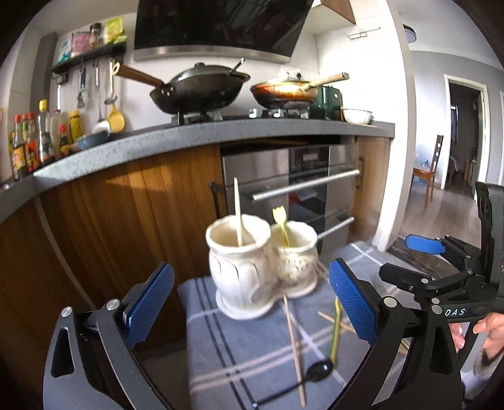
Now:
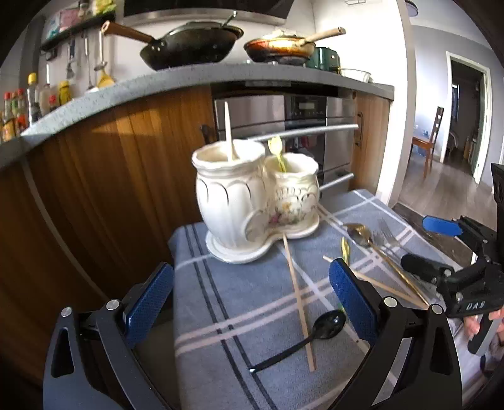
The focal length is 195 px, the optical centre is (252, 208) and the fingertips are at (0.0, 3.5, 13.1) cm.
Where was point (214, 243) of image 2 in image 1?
[224, 301]
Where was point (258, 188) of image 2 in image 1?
[264, 266]
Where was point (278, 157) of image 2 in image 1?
[282, 226]
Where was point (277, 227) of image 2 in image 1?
[279, 289]
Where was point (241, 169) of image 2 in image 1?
[249, 253]
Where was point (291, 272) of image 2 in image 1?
[289, 327]
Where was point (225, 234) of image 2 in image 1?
[234, 299]
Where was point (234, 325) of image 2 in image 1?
[240, 370]
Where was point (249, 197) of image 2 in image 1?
[256, 274]
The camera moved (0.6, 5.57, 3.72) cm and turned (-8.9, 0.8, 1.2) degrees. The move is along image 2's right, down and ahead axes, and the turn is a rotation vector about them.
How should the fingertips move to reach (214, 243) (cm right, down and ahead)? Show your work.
Match in image 1: (224, 301)
Lens distortion: too large to triangulate
Depth: about 27.3 cm
Right of the camera: about -5.4 cm
Down from the camera: about 5.1 cm
Offset = (right, down, depth) - fingertips = (-5.4, 5.1, 27.3) - (0.0, 3.5, 13.1) = (-5.4, 1.6, 14.2) cm
Is that point where the fingertips would close? no
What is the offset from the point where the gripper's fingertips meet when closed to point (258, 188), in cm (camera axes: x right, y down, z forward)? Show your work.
Match in image 1: (264, 266)
Lens distortion: small
With the camera's turn undone = (264, 266) rotated by (8.9, -0.8, -1.2) degrees = (262, 234)
Shift in y = 234 - 188 = 46 px
Pixels from centre = 234 - 208 = 26 px
Depth = (focal length * move down - pixels from centre * move ahead) / shift = (195 * 5.57 - 26 * 3.72) / 46 = (1086.15 - 96.72) / 46 = 989.43 / 46 = 21.5 cm
Right of the camera = (x - centre x) * depth / focal length = (258 - 252) * 21.5 / 195 = 0.7 cm
Down from the camera = (y - centre y) * depth / focal length = (188 - 208) * 21.5 / 195 = -2.2 cm
Offset = (right, down, depth) - fingertips = (0.7, -2.2, 21.5) - (0.0, 3.5, 13.1) = (0.7, -5.7, 8.4) cm
Is that point where the fingertips would close? no
